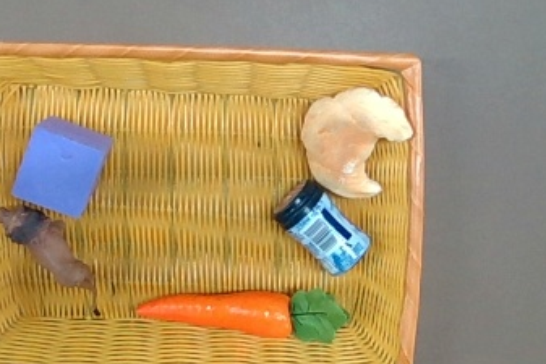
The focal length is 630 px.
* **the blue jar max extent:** 8 centimeters
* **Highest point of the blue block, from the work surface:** 7 centimeters
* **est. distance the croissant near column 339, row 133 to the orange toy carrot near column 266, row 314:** 17 centimeters
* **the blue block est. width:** 6 centimeters
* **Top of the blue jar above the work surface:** 4 centimeters
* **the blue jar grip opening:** 4 centimeters
